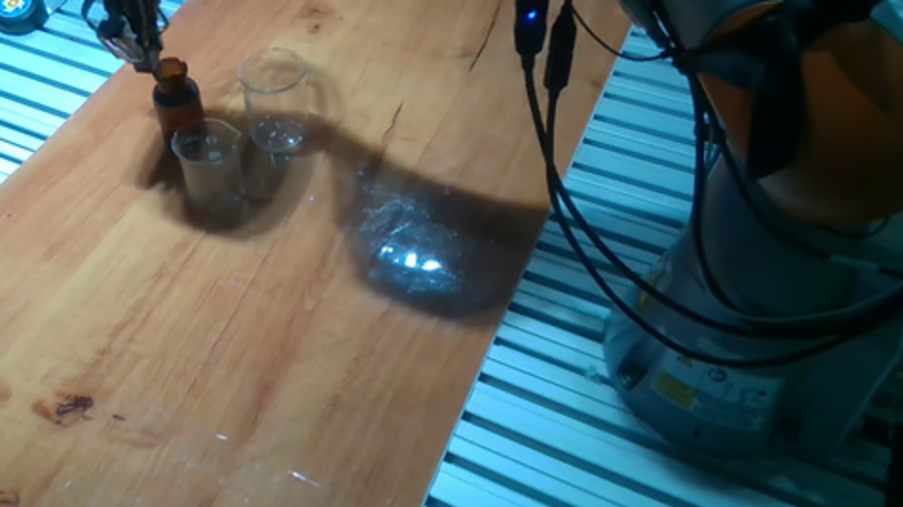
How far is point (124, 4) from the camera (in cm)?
86.4
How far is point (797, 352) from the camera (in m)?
0.64
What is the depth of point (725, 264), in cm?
65.8
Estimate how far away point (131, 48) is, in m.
0.89
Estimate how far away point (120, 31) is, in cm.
85.8
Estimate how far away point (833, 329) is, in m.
0.63
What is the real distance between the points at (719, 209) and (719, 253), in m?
0.03
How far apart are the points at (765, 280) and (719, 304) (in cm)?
3.7
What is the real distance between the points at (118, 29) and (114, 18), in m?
0.01
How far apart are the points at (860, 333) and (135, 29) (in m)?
0.71
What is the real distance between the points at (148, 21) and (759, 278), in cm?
65.6
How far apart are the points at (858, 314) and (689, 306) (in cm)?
11.4
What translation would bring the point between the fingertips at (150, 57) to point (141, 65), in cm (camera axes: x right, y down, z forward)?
-0.3, 1.4, -3.2
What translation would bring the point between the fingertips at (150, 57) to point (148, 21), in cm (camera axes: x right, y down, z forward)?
0.3, -3.6, -2.1
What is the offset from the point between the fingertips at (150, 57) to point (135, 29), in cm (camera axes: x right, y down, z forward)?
0.0, -1.7, -7.0
